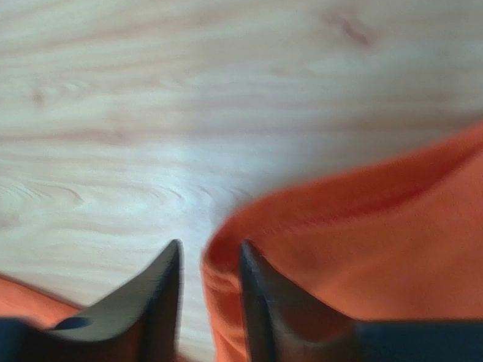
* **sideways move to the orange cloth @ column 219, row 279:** 3mm to the right.
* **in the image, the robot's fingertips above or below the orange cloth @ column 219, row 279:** Above.
